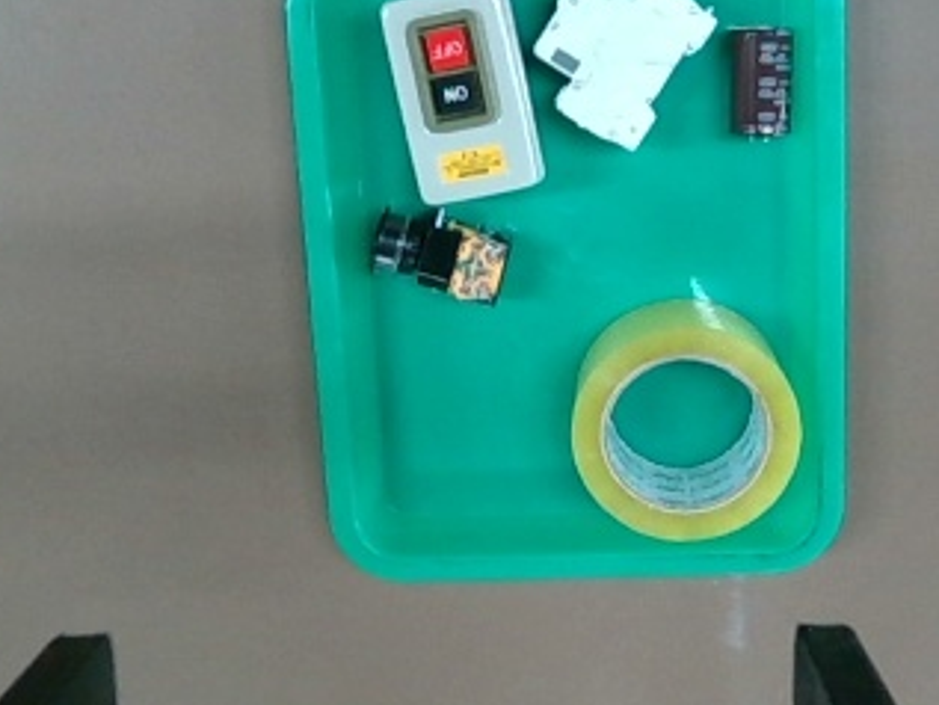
### Gust hitting the tape on its outward-facing side: would it move right or left in the photo? Return JSON.
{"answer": "left"}

### To get the tape more centred, should the arm rotate the camera a bit right? Return JSON.
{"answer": "yes"}

### Suppose the tape gets the label 'smaller item' and the green tray at <448, 395> gets 'larger item'. Is that labeling mistaken? Return JSON.
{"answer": "no"}

### Comparing the green tray at <448, 395> with the tape, is it an error to call the green tray at <448, 395> the smaller one? Return JSON.
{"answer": "yes"}

